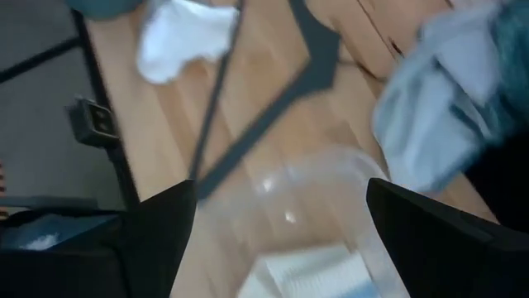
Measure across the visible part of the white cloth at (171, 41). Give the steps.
Real span ≈ 11.2 cm
Edges: (141, 37), (227, 50)
Span in the image = √((227 - 141)² + (50 - 37)²) = 87 px
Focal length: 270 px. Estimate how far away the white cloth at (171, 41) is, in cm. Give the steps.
Distance = focal length · real span / span in the image = 270 · 11.2 / 87 = 34.8 cm
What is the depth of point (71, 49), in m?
0.40
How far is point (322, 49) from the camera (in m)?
0.34
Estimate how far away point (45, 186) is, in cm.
35.8
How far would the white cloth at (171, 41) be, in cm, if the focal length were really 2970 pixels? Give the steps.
Distance = focal length · real span / span in the image = 2970 · 11.2 / 87 = 382.3 cm
